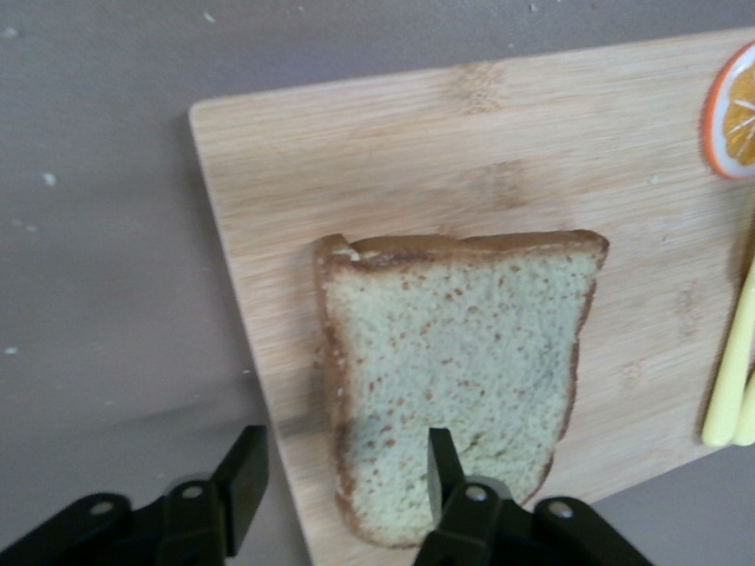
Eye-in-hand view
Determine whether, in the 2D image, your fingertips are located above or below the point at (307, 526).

Above.

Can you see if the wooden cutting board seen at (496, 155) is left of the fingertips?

no

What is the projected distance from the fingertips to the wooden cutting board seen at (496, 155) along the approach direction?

Roughly 23 mm.

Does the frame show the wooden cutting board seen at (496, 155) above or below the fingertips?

Above.

